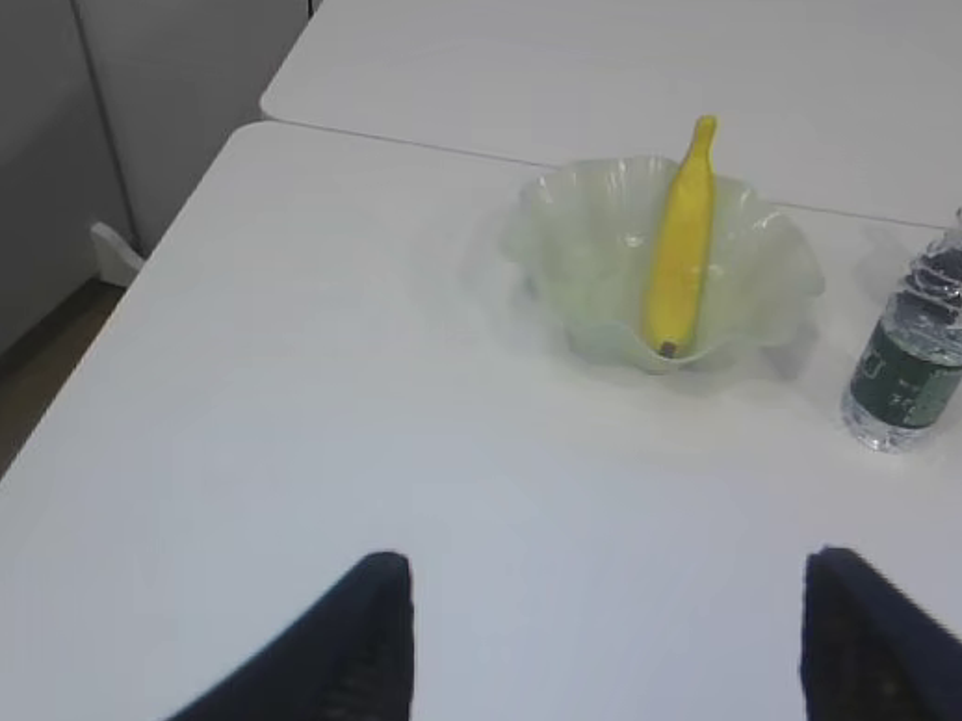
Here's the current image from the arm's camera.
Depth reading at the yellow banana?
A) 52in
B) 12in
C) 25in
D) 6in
C) 25in
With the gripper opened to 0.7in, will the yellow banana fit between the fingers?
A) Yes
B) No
B) No
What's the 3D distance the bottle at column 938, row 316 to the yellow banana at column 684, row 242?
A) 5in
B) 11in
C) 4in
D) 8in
D) 8in
